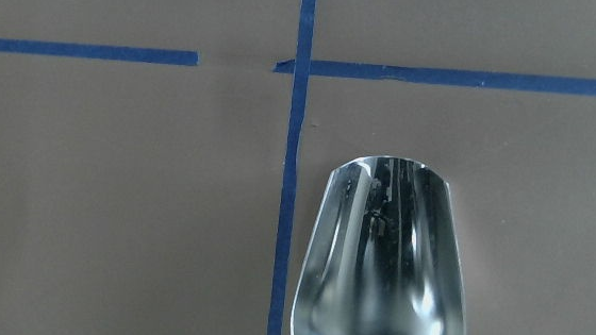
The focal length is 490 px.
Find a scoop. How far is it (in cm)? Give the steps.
Location: (378, 313)
Edges: (296, 293), (462, 293)
Size in the image = 462 - 296 = 166 px
Actual size: about 10.1 cm
Distance = focal length * actual size / size in the image = 490 * 10.1 / 166 = 29.8 cm
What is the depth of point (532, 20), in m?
0.298
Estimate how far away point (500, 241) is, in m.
0.306
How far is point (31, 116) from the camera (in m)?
0.358
